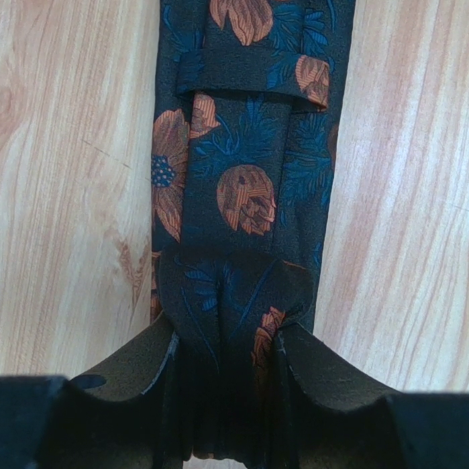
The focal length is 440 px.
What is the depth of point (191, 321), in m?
0.12
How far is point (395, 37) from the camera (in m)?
0.15
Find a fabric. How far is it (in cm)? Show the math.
Pixel: (253, 51)
Opposite edges: (152, 225), (323, 237)
Apparent size = sqrt((323 - 152)**2 + (237 - 225)**2) = 171 px
Actual size ~ 6.0 cm
Depth = focal length * actual size / apparent size = 440 * 6.0 / 171 = 15.4 cm
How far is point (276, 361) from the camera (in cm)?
9.7
